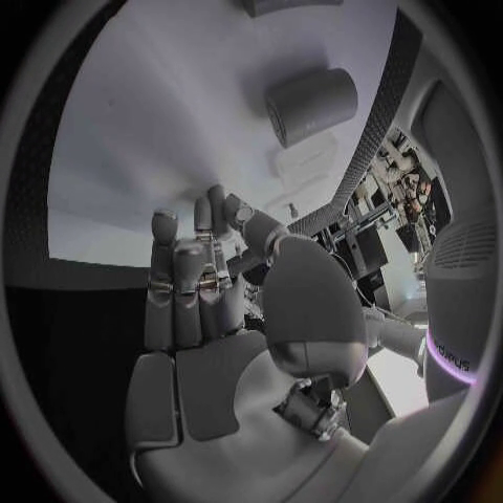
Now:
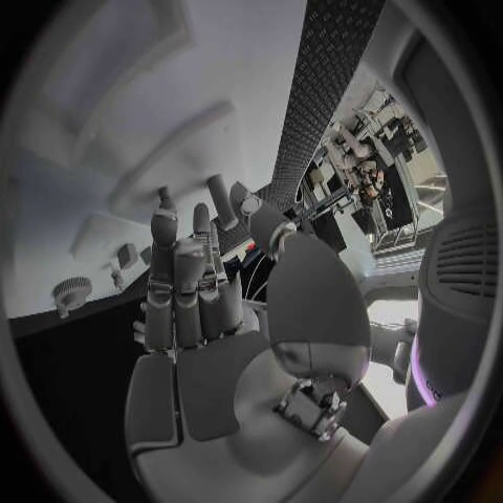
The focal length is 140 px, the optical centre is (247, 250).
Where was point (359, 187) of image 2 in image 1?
[404, 201]
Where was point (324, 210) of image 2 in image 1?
[367, 224]
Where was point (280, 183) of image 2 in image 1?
[336, 200]
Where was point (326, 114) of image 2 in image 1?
[366, 162]
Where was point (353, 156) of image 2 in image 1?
[397, 169]
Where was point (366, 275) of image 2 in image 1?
[408, 296]
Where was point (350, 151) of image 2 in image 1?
[393, 164]
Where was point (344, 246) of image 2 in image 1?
[385, 262]
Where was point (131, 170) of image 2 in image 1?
[284, 192]
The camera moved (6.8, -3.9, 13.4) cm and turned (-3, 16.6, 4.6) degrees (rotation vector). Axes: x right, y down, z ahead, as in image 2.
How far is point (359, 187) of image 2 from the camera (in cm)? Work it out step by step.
In image 1: (404, 201)
Lens distortion: too large to triangulate
Estimated depth ≈ 211.6 cm
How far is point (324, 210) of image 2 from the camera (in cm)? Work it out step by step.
In image 1: (367, 224)
Lens distortion: too large to triangulate
Estimated depth ≈ 114.6 cm
